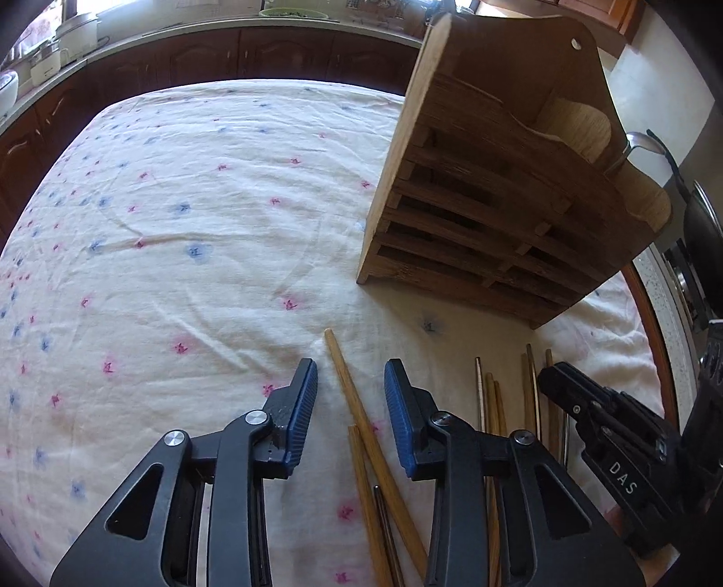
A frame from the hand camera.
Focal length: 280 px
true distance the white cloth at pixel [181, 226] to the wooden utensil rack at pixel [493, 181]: 170 mm
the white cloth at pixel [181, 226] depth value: 149 mm
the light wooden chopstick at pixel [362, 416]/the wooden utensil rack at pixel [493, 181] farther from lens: the light wooden chopstick
